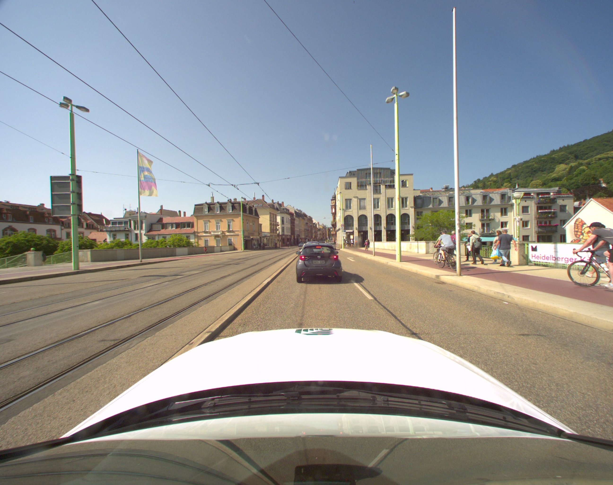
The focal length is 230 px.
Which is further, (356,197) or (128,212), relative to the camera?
(128,212)

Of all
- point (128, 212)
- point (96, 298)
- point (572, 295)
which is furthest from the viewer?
point (128, 212)

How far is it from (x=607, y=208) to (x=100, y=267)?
59.3 metres

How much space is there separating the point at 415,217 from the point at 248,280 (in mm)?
45908

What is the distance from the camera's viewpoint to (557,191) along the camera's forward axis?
4333 centimetres

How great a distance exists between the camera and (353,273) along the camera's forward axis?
36.5ft

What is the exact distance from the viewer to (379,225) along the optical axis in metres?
47.3

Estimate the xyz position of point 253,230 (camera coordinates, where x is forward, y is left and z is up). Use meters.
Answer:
(57.50, 14.34, 2.71)

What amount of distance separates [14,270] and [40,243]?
43446 mm

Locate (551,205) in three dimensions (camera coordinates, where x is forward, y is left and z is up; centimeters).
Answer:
(4361, -4583, 667)

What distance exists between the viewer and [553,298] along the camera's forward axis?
5135mm

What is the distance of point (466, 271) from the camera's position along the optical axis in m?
9.44

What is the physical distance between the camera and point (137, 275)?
40.5 ft

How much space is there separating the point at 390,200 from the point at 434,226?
11573mm

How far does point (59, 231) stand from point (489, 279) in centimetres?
10049

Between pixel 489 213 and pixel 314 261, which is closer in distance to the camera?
pixel 314 261

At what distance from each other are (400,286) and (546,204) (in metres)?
55.5

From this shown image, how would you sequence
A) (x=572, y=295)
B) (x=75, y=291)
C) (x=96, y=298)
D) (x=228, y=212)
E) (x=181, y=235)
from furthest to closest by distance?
(x=228, y=212)
(x=181, y=235)
(x=75, y=291)
(x=96, y=298)
(x=572, y=295)

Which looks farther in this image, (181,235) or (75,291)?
(181,235)

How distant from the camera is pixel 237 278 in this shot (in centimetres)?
947

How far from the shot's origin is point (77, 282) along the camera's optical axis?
10343mm

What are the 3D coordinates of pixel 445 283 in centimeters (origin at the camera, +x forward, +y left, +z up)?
(839, -492, -152)

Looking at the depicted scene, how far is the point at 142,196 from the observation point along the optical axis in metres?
20.8
